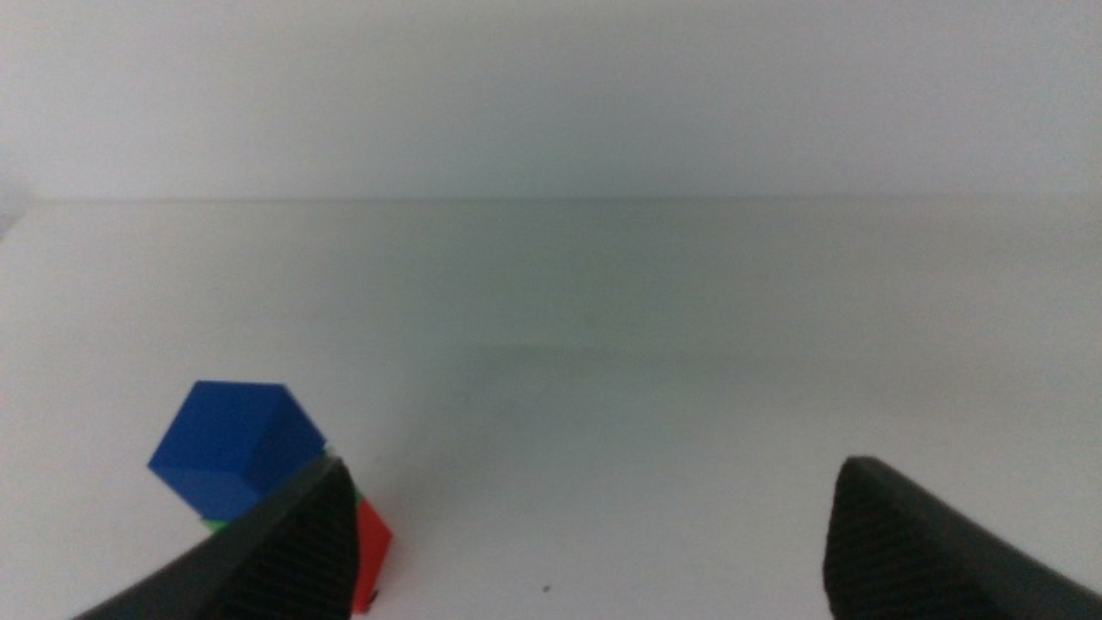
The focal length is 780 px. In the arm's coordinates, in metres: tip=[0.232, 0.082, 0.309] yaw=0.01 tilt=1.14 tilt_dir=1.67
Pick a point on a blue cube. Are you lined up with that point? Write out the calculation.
Blue cube: at (240, 443)
Going straight down, the gripper lands: below the picture
Error right in the picture ≈ -0.183 m
Error up in the picture ≈ 0.144 m
Picture right, in the arm's axes = (cos(yaw), sin(yaw)) = (cos(0.01), sin(0.01)) = (1.000, 0.010)
Picture up, in the arm's axes = (-sin(yaw), cos(yaw)) = (-0.010, 1.000)
Move = error right × picture right + error up × picture up = -0.183 × (1.000, 0.010) + 0.144 × (-0.010, 1.000) = (-0.184, 0.142) m
New position = tip + move = (0.232, 0.082) + (-0.184, 0.142) = (0.048, 0.224) m
Distance to move = √((-0.184)² + 0.142²) = 0.232 m
Lined up (within 0.02 m)? 0.232 ≥ 0.02, so no
